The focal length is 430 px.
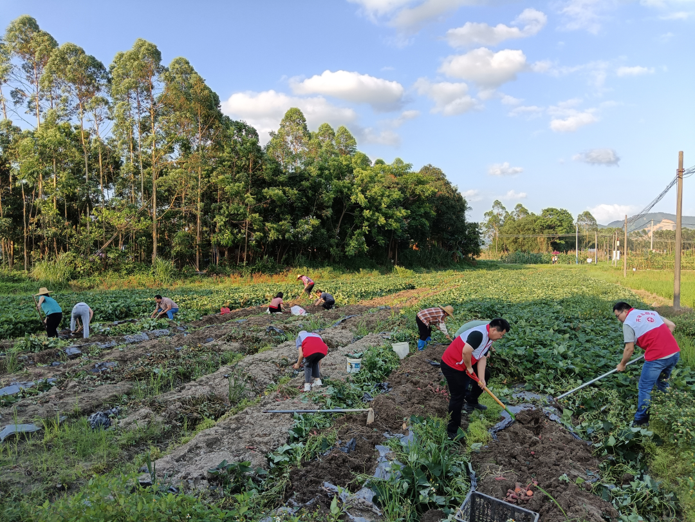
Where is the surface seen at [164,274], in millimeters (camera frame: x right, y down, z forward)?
(-9547, 721, 22172)

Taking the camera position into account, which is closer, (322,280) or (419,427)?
(419,427)

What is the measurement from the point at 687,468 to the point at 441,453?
89.8 inches

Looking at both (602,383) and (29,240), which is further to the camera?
(29,240)

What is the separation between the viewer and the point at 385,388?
6699 millimetres

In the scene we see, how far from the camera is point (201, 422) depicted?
5863 mm

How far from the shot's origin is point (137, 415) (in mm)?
5762

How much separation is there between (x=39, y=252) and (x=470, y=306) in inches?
901

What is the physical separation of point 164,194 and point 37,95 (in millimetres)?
8302

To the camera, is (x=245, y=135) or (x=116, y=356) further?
(x=245, y=135)

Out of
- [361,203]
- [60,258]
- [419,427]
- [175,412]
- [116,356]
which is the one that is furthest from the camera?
[361,203]

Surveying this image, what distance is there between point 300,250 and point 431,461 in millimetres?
26241

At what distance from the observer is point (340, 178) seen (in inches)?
1227

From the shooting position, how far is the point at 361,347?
9.02 m

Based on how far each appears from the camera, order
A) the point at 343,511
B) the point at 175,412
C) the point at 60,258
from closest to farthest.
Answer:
the point at 343,511 → the point at 175,412 → the point at 60,258

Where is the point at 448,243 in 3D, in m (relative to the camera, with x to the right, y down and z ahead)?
(10.45, -1.82, 43.84)

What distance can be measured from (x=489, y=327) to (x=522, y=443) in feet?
4.33

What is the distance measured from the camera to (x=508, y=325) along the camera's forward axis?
4.98 m

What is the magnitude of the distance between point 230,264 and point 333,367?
1976 cm

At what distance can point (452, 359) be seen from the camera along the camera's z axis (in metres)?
5.17

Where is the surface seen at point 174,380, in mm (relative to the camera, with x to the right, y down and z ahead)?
(-3124, 2151, 7660)

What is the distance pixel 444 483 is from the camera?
161 inches

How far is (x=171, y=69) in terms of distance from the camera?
82.9 feet
